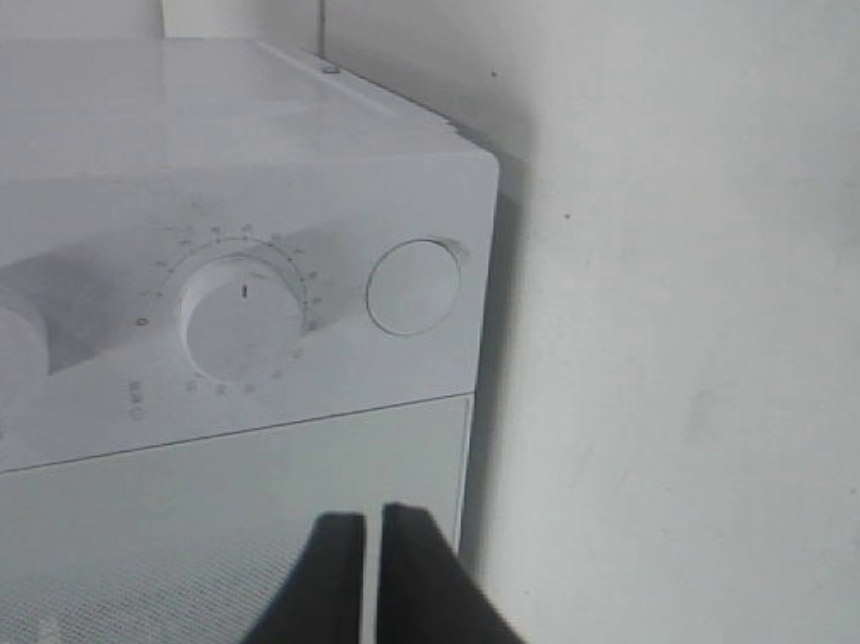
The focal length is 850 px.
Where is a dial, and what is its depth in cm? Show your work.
Location: (240, 324)
Edges: (211, 262), (267, 373)
Size in pixels = sqrt((267 - 211)^2 + (373 - 262)^2) = 124 px
Real size: about 3.8 cm
Distance = focal length * real size / size in pixels = 850 * 3.8 / 124 = 26.0 cm
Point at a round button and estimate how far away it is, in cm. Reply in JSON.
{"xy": [415, 280], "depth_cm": 29.2}
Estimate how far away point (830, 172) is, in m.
0.18
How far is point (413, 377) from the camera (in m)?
0.31
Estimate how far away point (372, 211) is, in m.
0.28
